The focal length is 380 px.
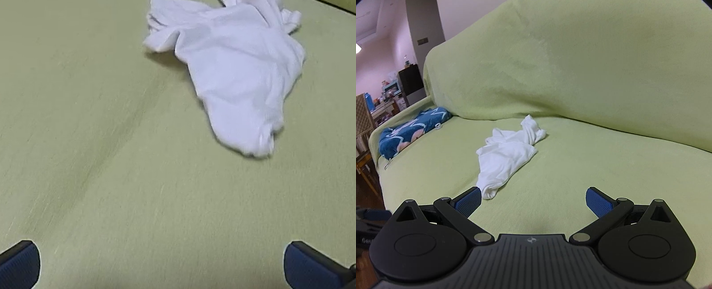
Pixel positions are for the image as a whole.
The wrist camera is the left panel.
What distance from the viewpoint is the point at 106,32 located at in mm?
425

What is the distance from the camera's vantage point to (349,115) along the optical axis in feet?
1.108

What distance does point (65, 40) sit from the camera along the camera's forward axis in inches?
16.32

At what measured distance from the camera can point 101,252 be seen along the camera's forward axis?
241 millimetres

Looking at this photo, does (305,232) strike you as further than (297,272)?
Yes

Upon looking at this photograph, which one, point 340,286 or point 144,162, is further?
point 144,162

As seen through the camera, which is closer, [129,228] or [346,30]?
[129,228]

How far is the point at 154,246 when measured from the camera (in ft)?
0.807

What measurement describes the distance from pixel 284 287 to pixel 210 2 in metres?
0.384

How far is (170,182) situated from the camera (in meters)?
0.282

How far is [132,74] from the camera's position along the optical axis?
372 millimetres

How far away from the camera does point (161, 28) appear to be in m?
0.428

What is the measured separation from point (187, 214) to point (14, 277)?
6.66 inches

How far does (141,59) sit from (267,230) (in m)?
0.225

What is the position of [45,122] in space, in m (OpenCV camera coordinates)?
(-0.119, -0.021, 0.323)

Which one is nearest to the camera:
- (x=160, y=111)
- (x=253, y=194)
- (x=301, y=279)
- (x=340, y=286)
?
(x=340, y=286)

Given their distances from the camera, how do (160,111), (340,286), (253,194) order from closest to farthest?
(340,286)
(253,194)
(160,111)

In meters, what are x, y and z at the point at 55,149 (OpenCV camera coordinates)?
(-0.102, 0.004, 0.301)

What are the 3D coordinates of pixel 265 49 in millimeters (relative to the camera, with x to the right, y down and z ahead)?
(89, -97, 367)

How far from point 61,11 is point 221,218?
36.0cm

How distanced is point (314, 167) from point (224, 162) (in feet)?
0.247

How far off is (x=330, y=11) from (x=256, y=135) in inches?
12.04

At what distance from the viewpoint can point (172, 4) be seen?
464mm
